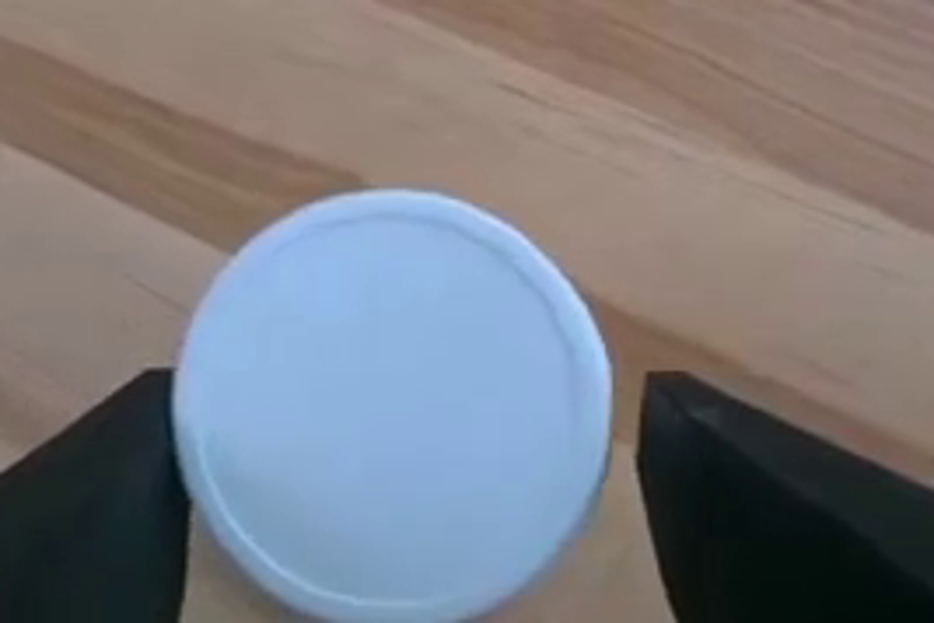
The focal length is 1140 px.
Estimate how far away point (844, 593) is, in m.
0.07
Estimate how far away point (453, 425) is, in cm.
9.2
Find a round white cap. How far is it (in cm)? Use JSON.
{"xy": [232, 505], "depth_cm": 9.3}
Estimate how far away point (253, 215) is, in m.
0.16
